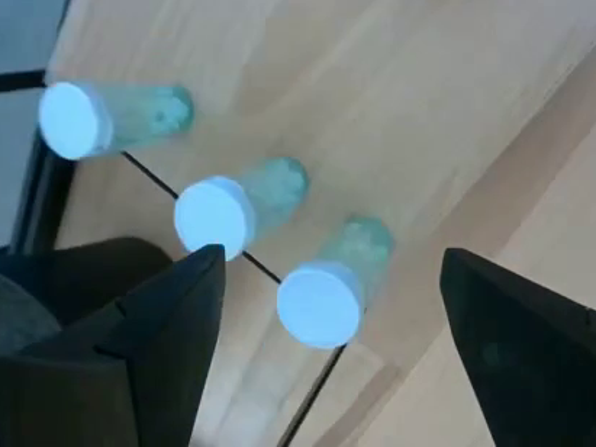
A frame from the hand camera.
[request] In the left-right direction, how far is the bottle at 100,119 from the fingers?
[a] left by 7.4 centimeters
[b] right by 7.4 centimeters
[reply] [a]
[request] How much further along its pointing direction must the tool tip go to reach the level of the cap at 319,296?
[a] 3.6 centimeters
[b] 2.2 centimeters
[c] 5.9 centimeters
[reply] [b]
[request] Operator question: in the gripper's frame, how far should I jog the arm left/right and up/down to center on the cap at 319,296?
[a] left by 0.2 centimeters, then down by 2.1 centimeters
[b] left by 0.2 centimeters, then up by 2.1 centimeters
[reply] [a]
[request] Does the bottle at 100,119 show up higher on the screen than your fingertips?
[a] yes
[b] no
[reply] [a]
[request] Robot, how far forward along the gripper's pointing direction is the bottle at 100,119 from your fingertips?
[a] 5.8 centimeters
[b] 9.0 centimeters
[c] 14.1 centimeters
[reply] [a]
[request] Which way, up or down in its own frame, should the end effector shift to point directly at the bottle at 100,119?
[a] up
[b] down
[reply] [a]
